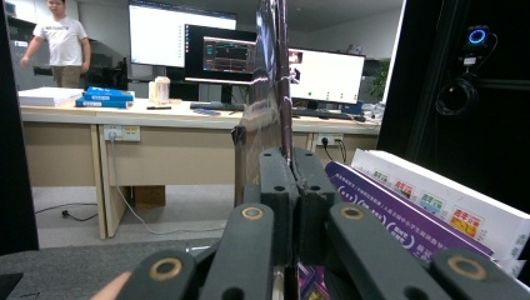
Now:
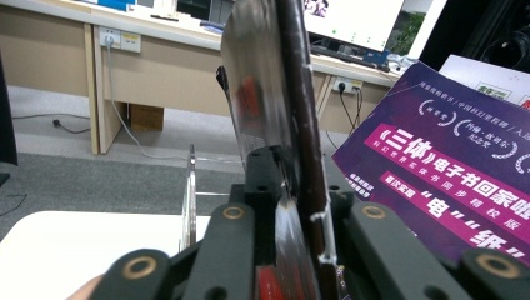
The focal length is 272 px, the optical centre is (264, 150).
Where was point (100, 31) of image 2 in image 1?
[104, 129]
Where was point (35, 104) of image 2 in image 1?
[44, 198]
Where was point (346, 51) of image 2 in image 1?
[325, 107]
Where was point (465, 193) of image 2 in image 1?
hidden
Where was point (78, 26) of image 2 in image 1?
[85, 128]
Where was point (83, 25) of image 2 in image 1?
[89, 126]
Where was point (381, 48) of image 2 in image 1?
[354, 100]
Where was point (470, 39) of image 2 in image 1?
[424, 86]
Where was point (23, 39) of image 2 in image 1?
[38, 146]
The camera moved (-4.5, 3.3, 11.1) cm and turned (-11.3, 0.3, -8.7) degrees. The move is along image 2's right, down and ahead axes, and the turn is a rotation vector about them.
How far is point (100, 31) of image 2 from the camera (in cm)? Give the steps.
In image 1: (104, 129)
Lens distortion: small
Without the rotation = (104, 129) rotated by (11.3, -0.3, 8.7) degrees = (104, 48)
Parallax in y = 48 - 31 = 17 px
Pixels from centre = 48 - 150 = -102 px
Depth = (focal length × move down - pixels from centre × move ahead) / parallax = (272 × 3.3 - (-102) × 11.1) / 17 = (897.6 - (-1132.2)) / 17 = 2029.8 / 17 = 119.4 cm
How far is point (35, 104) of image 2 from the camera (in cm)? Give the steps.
In image 1: (44, 198)
Lens distortion: small
Without the rotation = (44, 198) rotated by (11.3, -0.3, 8.7) degrees = (42, 110)
Parallax in x = 42 - 35 = 7 px, too small to triangulate
Depth by eye ≈ 176.9 cm
